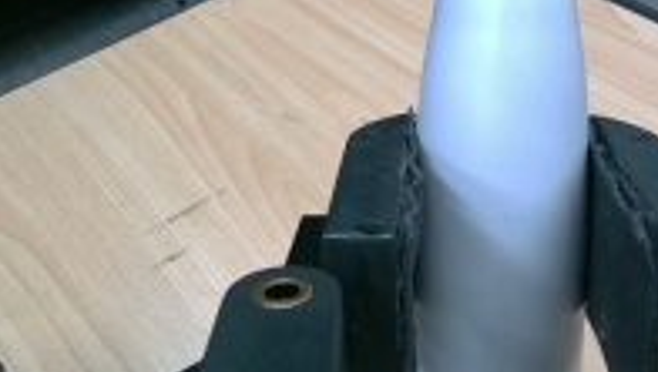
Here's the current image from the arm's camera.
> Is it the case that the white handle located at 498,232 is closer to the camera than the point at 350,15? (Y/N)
Y
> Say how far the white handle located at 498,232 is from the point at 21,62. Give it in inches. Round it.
62 inches
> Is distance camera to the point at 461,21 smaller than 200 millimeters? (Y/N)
Y
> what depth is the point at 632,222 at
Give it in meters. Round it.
0.08 meters
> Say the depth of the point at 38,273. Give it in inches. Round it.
13 inches
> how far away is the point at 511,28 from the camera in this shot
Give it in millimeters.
85 millimeters
